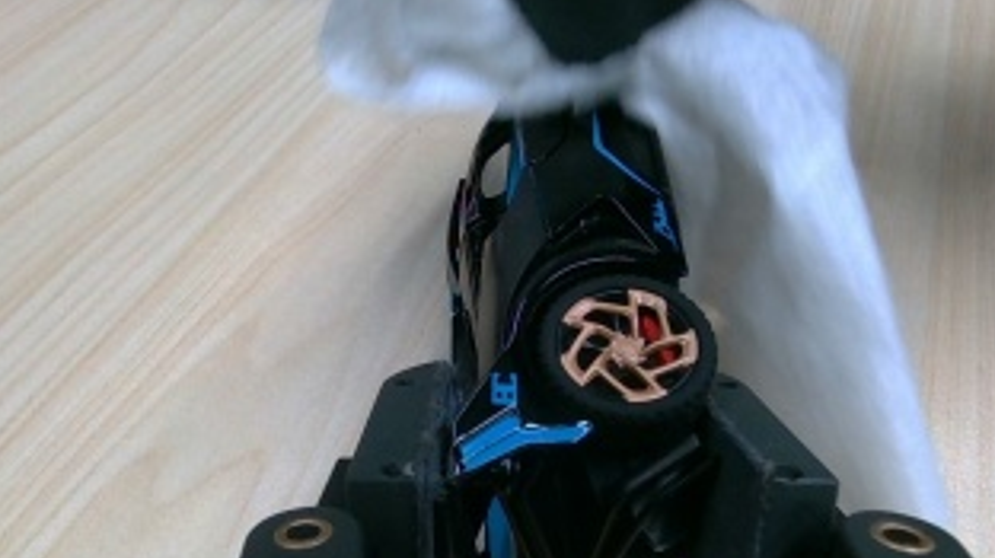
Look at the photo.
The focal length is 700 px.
the wheel at [626, 349] physical width - 0.018 m
d(the black toy car at [585, 352], the wheel at [626, 349]) - 0.004 m
